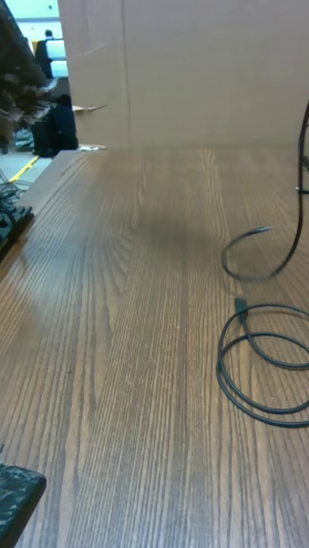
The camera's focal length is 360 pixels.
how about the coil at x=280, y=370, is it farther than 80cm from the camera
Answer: nope
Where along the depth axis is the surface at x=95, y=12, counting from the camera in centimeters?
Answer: 85.7cm from the camera.
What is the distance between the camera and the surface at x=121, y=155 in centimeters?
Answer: Its depth is about 97.9cm.
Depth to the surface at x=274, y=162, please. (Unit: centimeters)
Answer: Estimated at 90.3cm.
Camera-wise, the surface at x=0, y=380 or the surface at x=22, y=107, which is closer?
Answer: The closer one is the surface at x=22, y=107.
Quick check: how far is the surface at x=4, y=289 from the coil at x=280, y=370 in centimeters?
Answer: ~38.4cm
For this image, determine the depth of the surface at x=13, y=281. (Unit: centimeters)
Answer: It's 53.0cm away.
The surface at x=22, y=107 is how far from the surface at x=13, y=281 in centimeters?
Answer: I get 46.9cm.
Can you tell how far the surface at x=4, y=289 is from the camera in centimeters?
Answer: The camera is 51.6cm from the surface at x=4, y=289.
